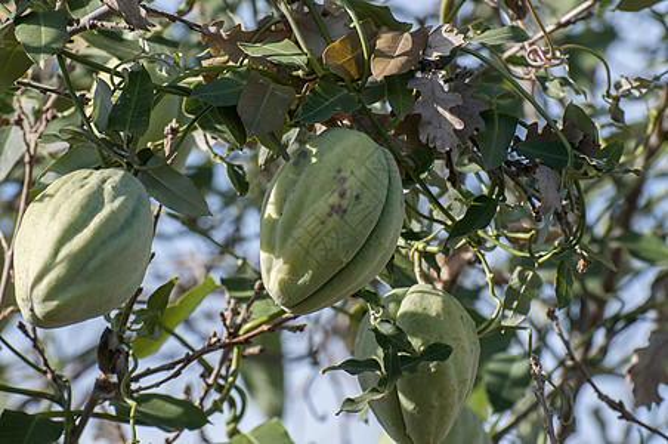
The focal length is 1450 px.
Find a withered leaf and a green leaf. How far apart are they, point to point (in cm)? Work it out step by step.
Withered leaf: at (436, 111), depth ~ 74.1 cm
Green leaf: at (164, 412), depth ~ 84.4 cm
Offset across the image ~ 22.5 cm
Depth offset = 84.4 - 74.1 = 10.3 cm
Total distance = sqrt(offset across the image**2 + depth offset**2) = sqrt(22.5**2 + 10.3**2) = 24.7 cm
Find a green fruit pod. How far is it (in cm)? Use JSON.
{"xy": [330, 221], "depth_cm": 68.3}
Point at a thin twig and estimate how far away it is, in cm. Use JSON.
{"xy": [213, 348], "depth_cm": 87.9}
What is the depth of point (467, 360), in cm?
78.7
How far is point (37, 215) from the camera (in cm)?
68.1
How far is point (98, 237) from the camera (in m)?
0.668
